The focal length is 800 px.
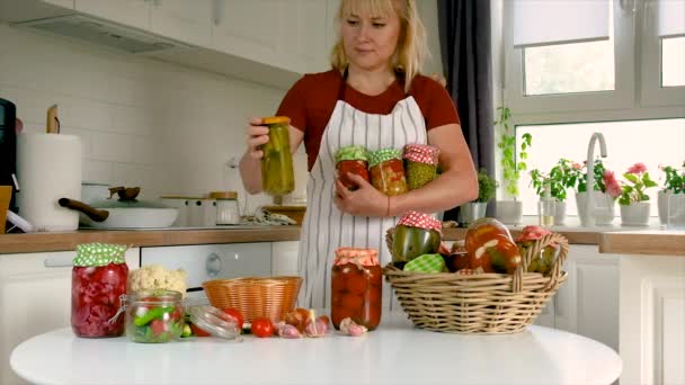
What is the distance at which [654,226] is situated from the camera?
146 inches

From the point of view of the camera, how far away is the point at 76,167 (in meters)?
2.31

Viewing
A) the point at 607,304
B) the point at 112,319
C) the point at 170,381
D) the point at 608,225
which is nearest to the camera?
the point at 170,381

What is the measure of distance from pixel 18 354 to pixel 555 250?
783 mm

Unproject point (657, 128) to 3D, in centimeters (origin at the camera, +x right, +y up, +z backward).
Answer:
(151, 31, -386)

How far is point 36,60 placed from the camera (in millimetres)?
2732

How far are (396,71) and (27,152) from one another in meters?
1.04

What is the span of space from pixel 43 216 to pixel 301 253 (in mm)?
746

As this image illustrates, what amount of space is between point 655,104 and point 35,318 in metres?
2.95

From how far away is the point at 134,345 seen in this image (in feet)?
3.67

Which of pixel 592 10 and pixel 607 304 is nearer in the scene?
pixel 607 304

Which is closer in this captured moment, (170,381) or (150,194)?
(170,381)

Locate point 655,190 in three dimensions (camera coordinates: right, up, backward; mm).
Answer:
(1479, 8, -3807)

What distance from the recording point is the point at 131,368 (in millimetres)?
954

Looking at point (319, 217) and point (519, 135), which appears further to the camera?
point (519, 135)

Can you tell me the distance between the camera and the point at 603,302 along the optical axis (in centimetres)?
304

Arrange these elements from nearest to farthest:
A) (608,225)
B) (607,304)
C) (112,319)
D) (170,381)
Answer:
(170,381), (112,319), (607,304), (608,225)

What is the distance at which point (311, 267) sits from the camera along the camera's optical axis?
2.02m

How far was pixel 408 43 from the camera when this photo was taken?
199cm

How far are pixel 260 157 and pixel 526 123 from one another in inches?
110

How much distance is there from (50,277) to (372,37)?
102 cm

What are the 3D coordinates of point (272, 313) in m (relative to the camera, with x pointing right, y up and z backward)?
(-0.11, -0.19, -1.25)

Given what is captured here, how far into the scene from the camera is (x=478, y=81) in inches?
155
